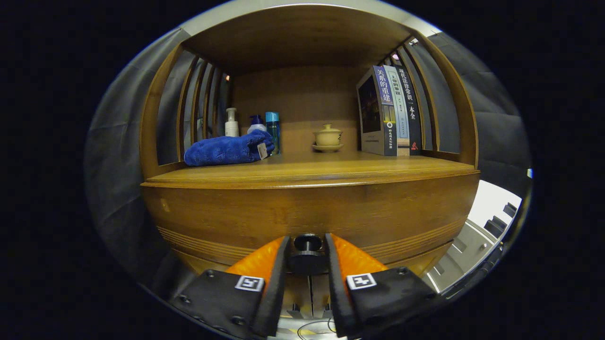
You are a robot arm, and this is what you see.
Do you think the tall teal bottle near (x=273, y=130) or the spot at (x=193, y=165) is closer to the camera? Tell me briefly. The spot at (x=193, y=165) is nearer.
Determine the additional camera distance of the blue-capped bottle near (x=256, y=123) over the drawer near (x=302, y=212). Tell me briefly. 296 millimetres, approximately.
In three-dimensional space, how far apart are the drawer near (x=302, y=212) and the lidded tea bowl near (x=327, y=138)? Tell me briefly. I'd say 319 millimetres.
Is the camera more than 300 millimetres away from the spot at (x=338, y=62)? Yes
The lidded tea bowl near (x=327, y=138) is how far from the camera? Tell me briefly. 417 millimetres, roughly.
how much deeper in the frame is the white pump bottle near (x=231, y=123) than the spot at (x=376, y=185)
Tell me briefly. Roughly 299 millimetres.
